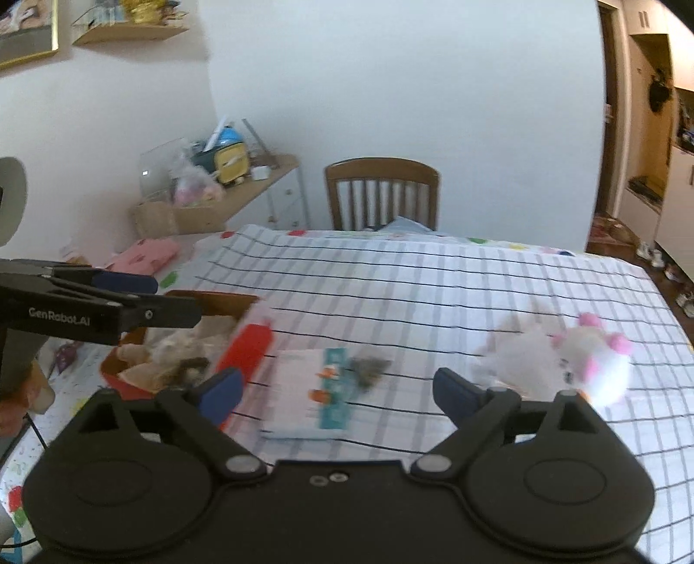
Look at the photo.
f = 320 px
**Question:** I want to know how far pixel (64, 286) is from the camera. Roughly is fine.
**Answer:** 12cm

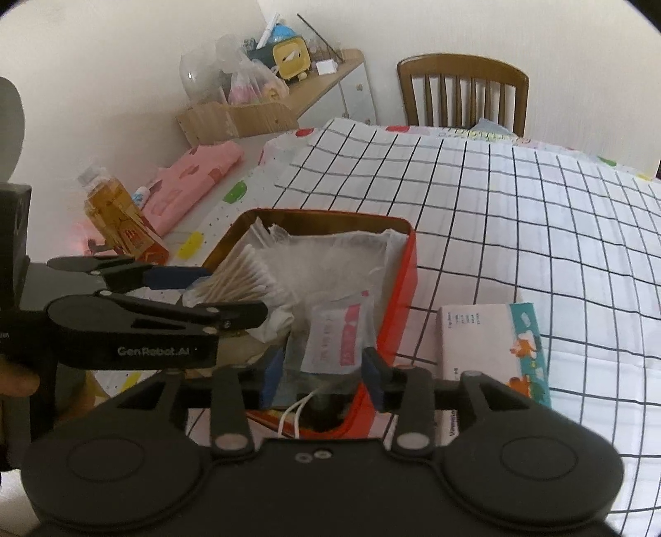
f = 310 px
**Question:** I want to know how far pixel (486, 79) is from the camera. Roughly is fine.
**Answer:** 71cm

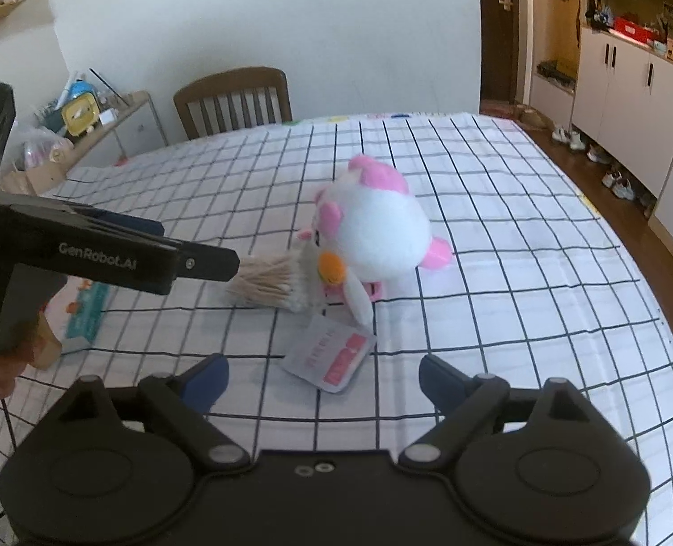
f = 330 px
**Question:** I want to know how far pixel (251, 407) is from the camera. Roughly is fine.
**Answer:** 21cm

